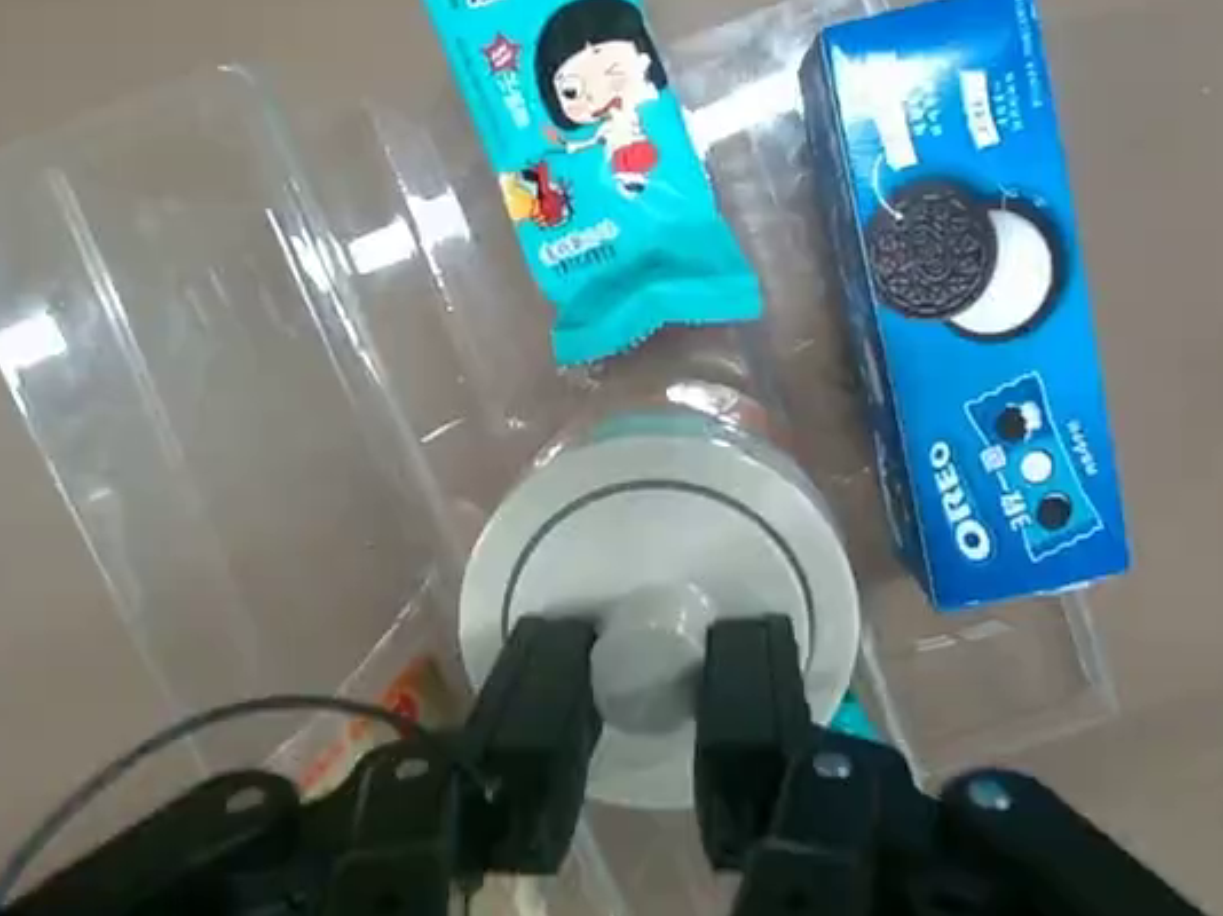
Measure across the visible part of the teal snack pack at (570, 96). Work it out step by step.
Physical size: about 4.6 cm
Endpoints: (477, 128), (663, 65)
Size in pixels = sqrt((663 - 477)^2 + (128 - 65)^2) = 196 px
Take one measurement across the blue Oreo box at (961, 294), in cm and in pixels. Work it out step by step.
Physical size: about 17.3 cm
Endpoints: (909, 7), (1017, 594)
Size in pixels = sqrt((1017 - 909)^2 + (594 - 7)^2) = 597 px
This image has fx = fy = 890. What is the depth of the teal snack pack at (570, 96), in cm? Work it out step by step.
Depth = focal length * physical size / size in pixels = 890 * 4.6 / 196 = 20.9 cm
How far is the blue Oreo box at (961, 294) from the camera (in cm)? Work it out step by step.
Depth = focal length * physical size / size in pixels = 890 * 17.3 / 597 = 25.8 cm
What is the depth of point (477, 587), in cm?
17.2
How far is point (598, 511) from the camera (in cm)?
15.8
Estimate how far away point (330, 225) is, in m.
0.33
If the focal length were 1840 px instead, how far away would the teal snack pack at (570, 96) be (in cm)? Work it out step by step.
Depth = focal length * physical size / size in pixels = 1840 * 4.6 / 196 = 43.2 cm
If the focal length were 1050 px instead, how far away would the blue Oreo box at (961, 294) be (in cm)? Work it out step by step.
Depth = focal length * physical size / size in pixels = 1050 * 17.3 / 597 = 30.4 cm
